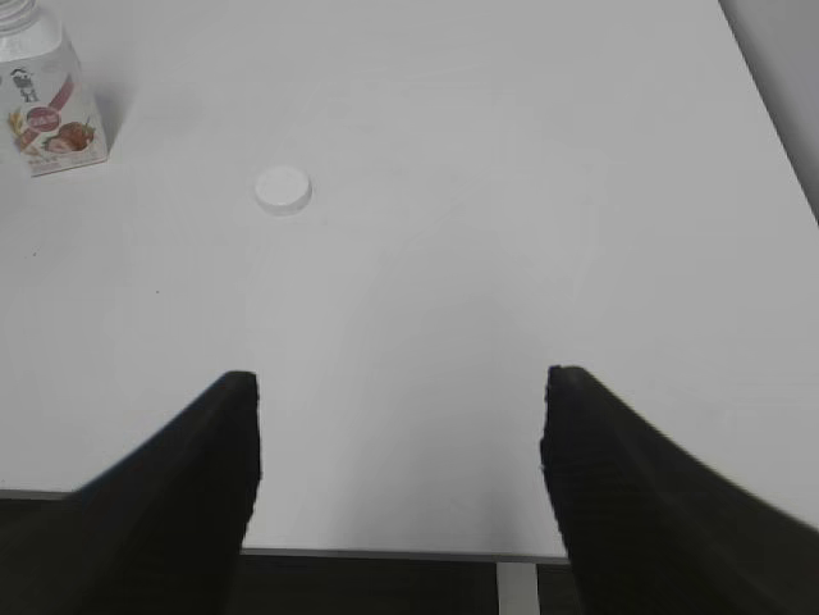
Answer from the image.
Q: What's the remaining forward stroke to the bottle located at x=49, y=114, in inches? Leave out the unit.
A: 12.8
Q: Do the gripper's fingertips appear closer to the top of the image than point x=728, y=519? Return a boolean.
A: true
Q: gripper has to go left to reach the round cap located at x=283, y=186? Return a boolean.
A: true
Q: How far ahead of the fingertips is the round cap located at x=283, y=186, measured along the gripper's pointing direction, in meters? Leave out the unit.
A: 0.343
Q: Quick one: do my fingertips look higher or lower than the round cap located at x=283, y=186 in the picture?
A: lower
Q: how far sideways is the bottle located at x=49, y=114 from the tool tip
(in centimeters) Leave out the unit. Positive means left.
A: +22.5
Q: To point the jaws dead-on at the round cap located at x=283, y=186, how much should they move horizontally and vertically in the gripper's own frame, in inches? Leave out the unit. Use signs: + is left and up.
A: (+3.2, -2.0)
